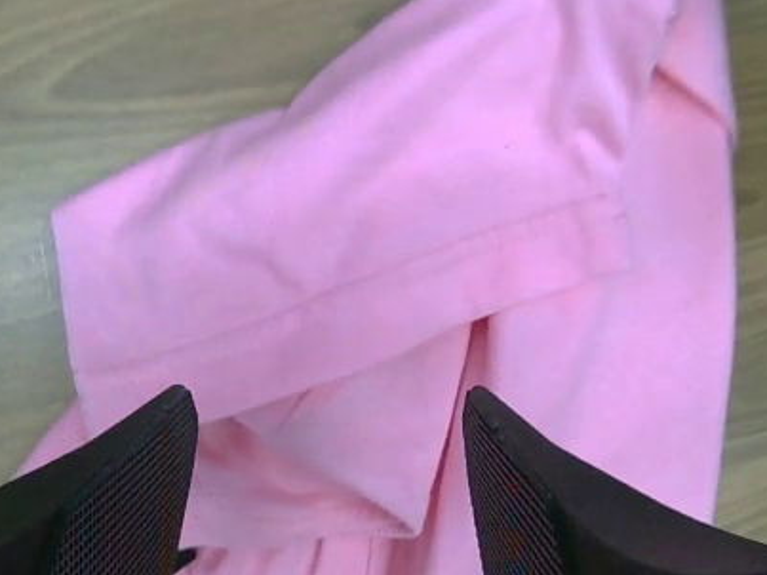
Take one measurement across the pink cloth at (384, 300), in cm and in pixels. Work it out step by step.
Physical span ≈ 20.6 cm
Opposite edges: (63, 300), (733, 300)
Span in the image = 733 - 63 = 670 px
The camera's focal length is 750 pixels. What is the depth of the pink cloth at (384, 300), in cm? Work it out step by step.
Depth = focal length × physical span / span in the image = 750 × 20.6 / 670 = 23.1 cm
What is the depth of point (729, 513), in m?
0.269
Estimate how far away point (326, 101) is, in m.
0.211
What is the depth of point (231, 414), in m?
0.209
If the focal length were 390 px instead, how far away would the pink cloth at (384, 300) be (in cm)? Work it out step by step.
Depth = focal length × physical span / span in the image = 390 × 20.6 / 670 = 12.0 cm
